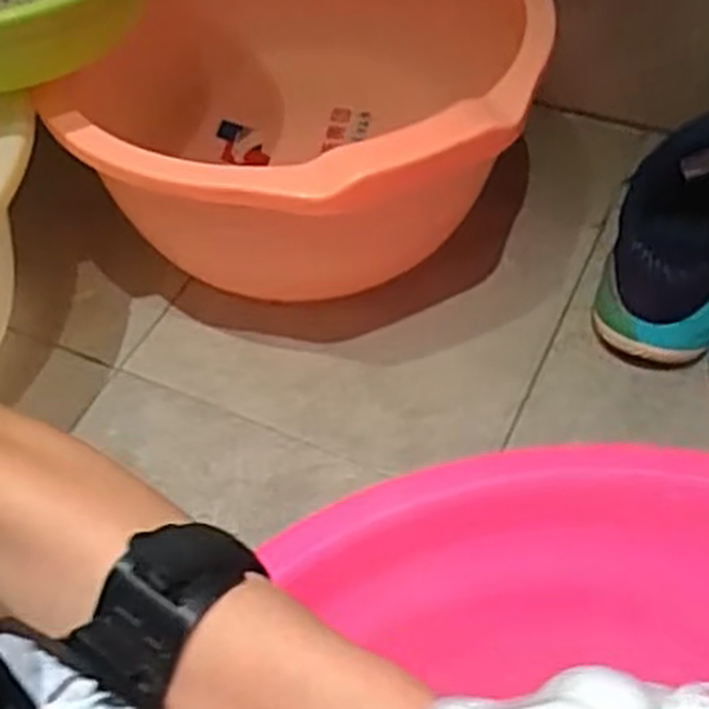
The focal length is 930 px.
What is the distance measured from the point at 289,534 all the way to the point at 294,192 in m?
0.231

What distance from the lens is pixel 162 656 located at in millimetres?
293

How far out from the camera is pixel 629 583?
18.49 inches

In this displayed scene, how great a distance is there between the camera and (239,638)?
0.962 ft

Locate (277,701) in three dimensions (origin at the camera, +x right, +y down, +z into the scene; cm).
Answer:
(-2.3, 10.4, 28.2)

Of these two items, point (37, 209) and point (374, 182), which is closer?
point (374, 182)

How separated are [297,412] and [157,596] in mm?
410

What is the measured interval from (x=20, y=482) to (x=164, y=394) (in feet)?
1.314

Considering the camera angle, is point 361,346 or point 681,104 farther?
point 681,104

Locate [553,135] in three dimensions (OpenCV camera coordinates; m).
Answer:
(0.192, -0.212, 0.907)

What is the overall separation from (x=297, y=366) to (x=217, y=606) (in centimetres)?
43.6

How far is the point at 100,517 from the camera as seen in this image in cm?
32.1

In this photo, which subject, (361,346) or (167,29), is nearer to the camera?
(361,346)

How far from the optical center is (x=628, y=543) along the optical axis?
0.466m

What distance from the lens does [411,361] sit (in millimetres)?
722

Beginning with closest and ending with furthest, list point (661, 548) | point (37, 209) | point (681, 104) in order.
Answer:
point (661, 548) < point (37, 209) < point (681, 104)

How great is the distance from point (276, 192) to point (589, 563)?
28.9 cm

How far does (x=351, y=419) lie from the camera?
0.697 metres

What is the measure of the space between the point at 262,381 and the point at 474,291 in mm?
196

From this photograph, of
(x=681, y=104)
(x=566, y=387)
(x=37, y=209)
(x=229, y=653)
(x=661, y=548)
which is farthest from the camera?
(x=681, y=104)

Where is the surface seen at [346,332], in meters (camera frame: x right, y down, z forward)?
(-0.008, -0.018, 0.772)

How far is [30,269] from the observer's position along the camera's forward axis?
31.17 inches

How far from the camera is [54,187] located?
78.4 cm
